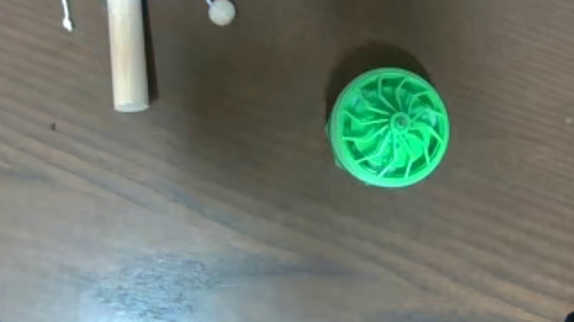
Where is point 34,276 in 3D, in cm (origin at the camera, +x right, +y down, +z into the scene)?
(-11.2, 5.1, 25.5)

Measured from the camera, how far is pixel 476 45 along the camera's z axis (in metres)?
0.281

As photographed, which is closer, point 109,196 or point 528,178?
point 109,196

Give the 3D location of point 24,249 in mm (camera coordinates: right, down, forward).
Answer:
(-117, 40, 255)

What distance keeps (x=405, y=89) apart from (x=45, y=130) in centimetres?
16.2

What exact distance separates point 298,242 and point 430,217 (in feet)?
0.207

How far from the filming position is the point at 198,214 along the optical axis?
10.38 inches

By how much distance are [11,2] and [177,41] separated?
78mm

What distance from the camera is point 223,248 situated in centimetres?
26.4

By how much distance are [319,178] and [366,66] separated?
58 mm

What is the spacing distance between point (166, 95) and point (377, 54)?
0.331ft

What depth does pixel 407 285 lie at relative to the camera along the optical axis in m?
0.272

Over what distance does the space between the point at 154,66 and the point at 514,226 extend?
7.29 inches

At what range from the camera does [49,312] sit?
255mm

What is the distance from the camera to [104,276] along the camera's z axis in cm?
25.8

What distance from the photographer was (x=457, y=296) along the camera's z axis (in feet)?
0.899

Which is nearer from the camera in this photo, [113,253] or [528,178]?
[113,253]

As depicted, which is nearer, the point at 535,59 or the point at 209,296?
the point at 209,296

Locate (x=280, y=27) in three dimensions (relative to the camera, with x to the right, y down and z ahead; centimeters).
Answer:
(-0.3, -6.3, 27.2)

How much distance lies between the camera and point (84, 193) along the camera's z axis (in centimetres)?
25.9

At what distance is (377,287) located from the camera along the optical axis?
0.270 m
